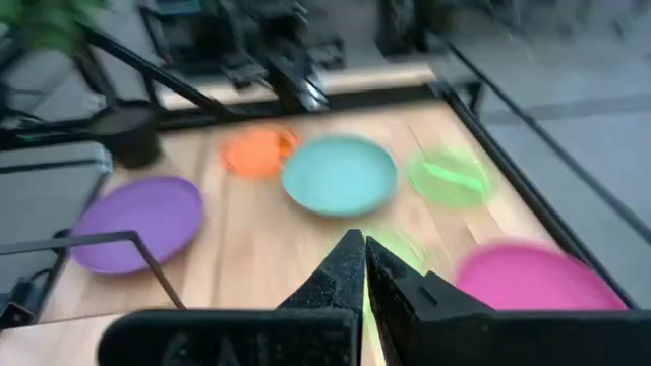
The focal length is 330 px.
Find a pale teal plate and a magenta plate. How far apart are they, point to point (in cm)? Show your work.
Pale teal plate: pixel (340, 173), depth ≈ 58.6 cm
Magenta plate: pixel (521, 278), depth ≈ 43.2 cm
Difference in the image plane ≈ 27.5 cm
Depth difference = 58.6 - 43.2 = 15.4 cm
Straight-line distance = √(difference in the image plane² + depth difference²) = √(27.5² + 15.4²) = 31.5 cm
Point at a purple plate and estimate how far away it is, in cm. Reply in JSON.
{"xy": [155, 207], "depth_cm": 54.4}
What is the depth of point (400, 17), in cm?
274.1
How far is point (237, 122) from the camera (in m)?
0.72
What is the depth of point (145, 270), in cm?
46.6
